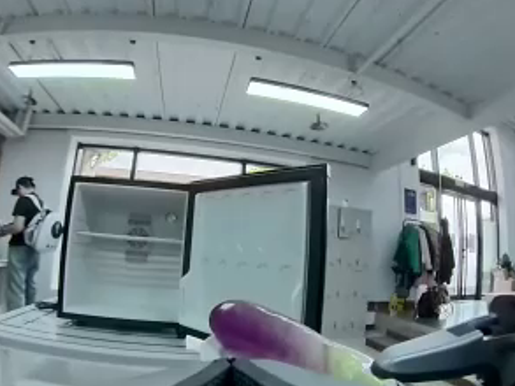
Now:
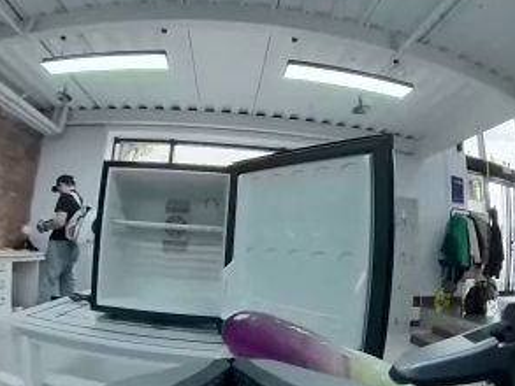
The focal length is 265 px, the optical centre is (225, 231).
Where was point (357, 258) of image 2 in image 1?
[295, 270]
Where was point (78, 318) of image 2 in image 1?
[46, 325]
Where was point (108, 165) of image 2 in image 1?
[74, 180]
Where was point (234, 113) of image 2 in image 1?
[198, 123]
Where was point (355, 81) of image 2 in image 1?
[314, 100]
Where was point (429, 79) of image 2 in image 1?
[384, 100]
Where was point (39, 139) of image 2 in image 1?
[1, 141]
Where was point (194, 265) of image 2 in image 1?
[154, 275]
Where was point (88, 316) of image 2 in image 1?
[55, 323]
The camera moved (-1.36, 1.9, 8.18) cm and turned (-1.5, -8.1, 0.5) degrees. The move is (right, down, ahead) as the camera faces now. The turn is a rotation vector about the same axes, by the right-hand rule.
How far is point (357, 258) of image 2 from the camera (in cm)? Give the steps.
Same point in image 1: (295, 270)
Lens distortion: too large to triangulate
Depth by eye ≈ 47.5 cm
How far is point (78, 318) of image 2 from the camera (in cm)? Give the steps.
Same point in image 1: (46, 325)
Lens distortion: too large to triangulate
Depth by eye ≈ 73.2 cm
